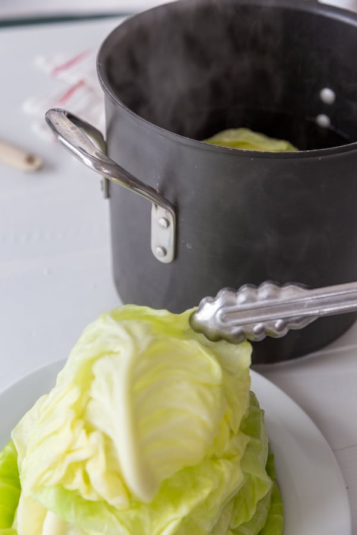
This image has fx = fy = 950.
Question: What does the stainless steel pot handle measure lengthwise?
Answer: 0.138 m

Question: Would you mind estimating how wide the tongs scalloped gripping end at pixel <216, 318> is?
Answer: 0.036 m

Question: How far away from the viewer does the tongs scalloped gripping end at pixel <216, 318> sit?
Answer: 0.662 m

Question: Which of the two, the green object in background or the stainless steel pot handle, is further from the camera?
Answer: the green object in background

